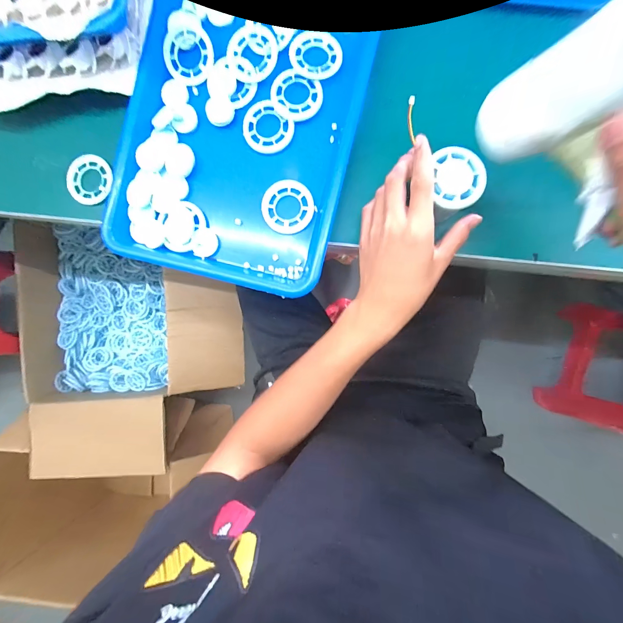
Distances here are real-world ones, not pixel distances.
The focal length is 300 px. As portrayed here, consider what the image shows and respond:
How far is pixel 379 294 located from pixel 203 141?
27.2 cm

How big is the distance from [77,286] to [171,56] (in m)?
0.71

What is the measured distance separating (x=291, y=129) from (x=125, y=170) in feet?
0.64

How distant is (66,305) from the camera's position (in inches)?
31.70

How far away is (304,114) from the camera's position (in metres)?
0.33

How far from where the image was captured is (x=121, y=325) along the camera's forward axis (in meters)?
0.84

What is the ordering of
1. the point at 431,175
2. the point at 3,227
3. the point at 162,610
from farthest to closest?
the point at 3,227 > the point at 431,175 > the point at 162,610

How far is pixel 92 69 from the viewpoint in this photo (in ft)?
1.10

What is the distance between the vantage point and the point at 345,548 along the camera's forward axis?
212 mm

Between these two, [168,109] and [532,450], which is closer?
[168,109]

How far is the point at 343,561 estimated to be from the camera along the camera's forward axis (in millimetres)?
203

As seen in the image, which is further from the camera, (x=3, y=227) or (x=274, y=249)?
(x=3, y=227)

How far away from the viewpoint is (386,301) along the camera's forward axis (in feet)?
0.92

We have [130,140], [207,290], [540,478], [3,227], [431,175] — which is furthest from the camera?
[540,478]

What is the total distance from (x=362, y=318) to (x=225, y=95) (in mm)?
299

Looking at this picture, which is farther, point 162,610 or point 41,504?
point 41,504

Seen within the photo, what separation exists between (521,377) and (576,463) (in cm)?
27.9

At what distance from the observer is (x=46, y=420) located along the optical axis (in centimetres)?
72.4

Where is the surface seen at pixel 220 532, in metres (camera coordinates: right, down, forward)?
(-0.077, 0.187, 0.251)

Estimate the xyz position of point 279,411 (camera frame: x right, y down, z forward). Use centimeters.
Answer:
(-3.5, 11.1, 32.8)

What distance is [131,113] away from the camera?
334 millimetres

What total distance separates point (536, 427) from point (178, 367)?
3.746 feet

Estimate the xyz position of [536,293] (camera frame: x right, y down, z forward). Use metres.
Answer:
(0.751, -0.061, 0.988)
